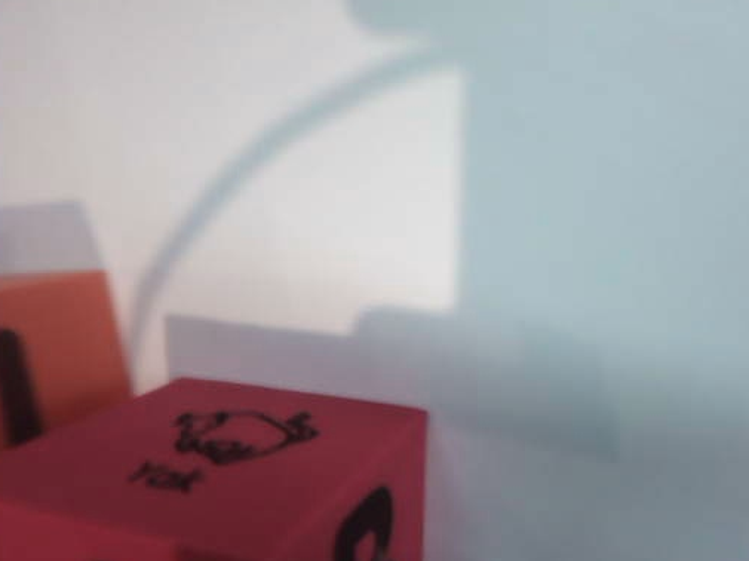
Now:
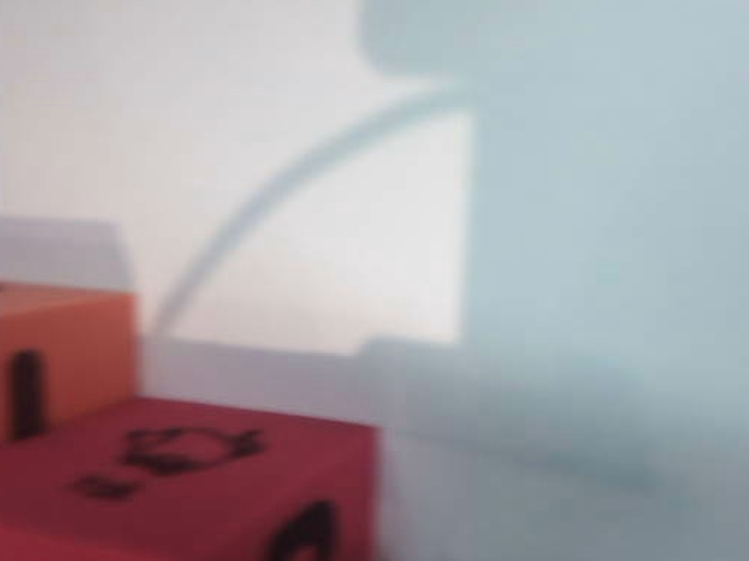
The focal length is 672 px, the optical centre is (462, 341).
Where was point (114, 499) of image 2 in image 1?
on the gripper
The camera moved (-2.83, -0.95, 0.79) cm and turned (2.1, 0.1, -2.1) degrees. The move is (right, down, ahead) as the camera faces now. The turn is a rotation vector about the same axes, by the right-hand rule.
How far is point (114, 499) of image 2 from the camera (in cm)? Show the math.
In image 1: it moves with the camera, so can't triangulate
Depth ≈ 8.7 cm
